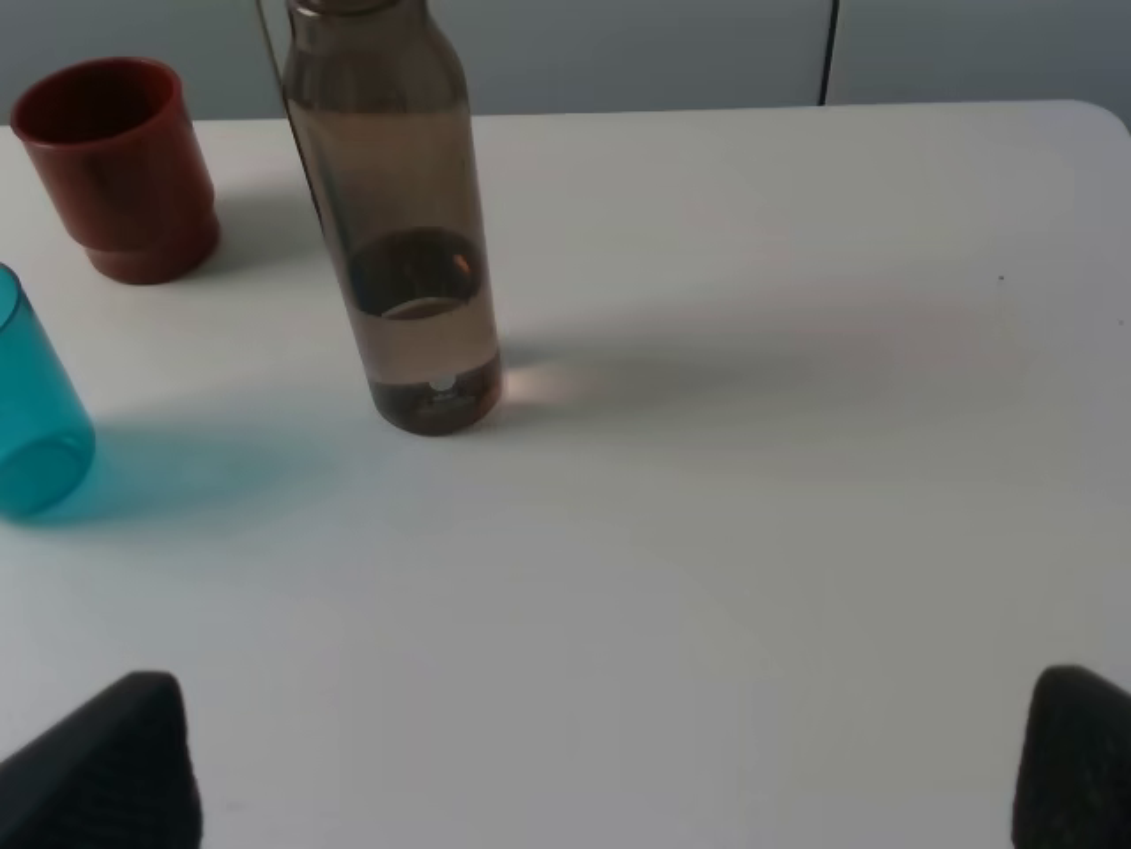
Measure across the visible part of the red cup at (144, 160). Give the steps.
True size ≈ 7.3 cm
Edge pixels: (55, 206), (195, 135)
Size in the image = sqrt((195 - 55)^2 + (206 - 135)^2) = 157 px
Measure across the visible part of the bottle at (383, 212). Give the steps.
True size ≈ 5.9 cm
Edge pixels: (322, 229), (477, 187)
Size in the image = sqrt((477 - 322)^2 + (229 - 187)^2) = 161 px
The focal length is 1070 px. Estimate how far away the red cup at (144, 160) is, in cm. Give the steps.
Distance = focal length * true size / size in the image = 1070 * 7.3 / 157 = 49.8 cm
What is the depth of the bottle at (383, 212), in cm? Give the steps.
Distance = focal length * true size / size in the image = 1070 * 5.9 / 161 = 39.2 cm
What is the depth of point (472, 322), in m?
0.441
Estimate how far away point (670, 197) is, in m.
0.587
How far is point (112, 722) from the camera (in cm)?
10.8
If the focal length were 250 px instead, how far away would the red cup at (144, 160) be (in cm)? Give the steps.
Distance = focal length * true size / size in the image = 250 * 7.3 / 157 = 11.6 cm
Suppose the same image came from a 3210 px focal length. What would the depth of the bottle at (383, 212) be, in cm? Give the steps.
Distance = focal length * true size / size in the image = 3210 * 5.9 / 161 = 117.6 cm
